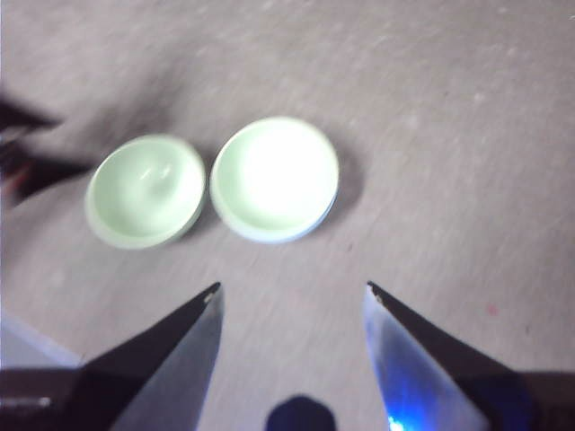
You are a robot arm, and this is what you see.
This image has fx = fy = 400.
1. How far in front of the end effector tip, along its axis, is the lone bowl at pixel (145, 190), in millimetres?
379 millimetres ahead.
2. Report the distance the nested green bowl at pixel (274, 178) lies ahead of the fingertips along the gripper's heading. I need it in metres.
I'd say 0.368 metres.
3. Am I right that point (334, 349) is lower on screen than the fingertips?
Yes.
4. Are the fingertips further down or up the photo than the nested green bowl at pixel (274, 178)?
In the photo, the fingertips appear further down.
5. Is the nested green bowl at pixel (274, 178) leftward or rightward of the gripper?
Confirmed: left.
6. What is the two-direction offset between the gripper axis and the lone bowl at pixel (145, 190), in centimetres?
To line the gripper up with the lone bowl at pixel (145, 190) in its own frame, it should move 19.0 centimetres left and 8.7 centimetres down.
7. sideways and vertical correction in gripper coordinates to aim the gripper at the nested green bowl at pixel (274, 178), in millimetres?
It's 24 millimetres left and 67 millimetres down in the gripper's frame.
